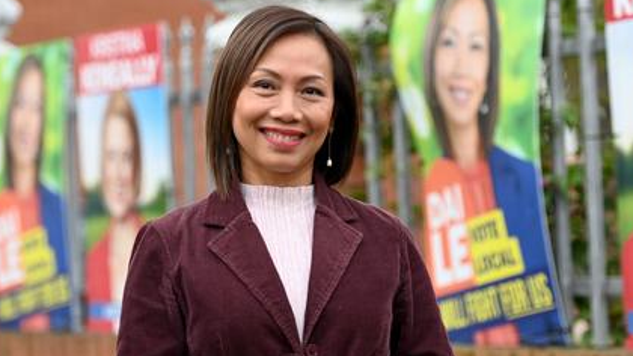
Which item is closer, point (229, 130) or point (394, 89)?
point (229, 130)

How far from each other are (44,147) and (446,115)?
8.49 ft

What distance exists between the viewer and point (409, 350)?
3554 millimetres

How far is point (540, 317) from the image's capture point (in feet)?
19.9

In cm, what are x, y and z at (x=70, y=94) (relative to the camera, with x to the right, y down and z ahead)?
(-102, -34, 828)

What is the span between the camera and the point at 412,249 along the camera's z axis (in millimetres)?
3597

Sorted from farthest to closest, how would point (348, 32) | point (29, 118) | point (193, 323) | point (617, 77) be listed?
1. point (29, 118)
2. point (348, 32)
3. point (617, 77)
4. point (193, 323)

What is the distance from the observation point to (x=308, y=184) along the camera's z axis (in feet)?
11.7

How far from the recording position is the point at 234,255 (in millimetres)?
3444

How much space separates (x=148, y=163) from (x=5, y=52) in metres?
1.43

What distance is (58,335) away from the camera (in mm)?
8339

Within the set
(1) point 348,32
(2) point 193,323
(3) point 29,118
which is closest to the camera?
(2) point 193,323

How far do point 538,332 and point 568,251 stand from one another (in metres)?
0.27

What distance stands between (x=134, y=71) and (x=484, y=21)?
2024mm

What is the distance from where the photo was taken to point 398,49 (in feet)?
21.5

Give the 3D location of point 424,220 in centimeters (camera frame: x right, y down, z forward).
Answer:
(36, 14, 672)

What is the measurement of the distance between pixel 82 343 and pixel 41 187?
74cm

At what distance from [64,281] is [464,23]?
2725 mm

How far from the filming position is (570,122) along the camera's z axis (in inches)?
240

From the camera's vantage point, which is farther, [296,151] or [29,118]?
[29,118]

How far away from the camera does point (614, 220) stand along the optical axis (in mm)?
6278

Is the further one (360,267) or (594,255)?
(594,255)

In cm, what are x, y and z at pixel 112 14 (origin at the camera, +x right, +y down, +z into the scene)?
(-164, -131, 1610)
